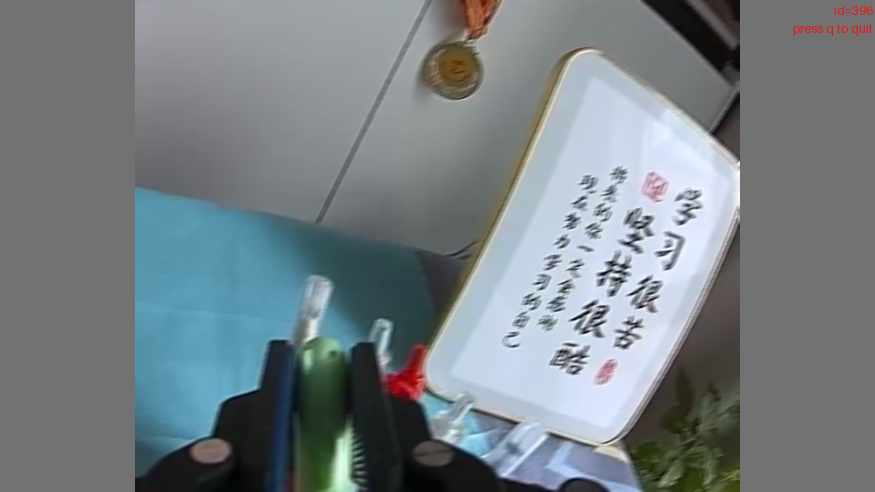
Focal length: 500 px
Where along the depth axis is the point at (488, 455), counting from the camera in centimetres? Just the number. 28.5
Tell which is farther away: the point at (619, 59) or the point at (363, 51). point at (619, 59)
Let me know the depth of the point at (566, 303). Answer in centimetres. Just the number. 31.3
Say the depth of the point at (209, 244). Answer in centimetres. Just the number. 29.8
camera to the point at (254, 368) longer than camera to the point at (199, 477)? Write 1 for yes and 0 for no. 1
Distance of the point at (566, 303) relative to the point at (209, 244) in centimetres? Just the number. 23.7
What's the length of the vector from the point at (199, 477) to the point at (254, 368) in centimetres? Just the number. 19.9
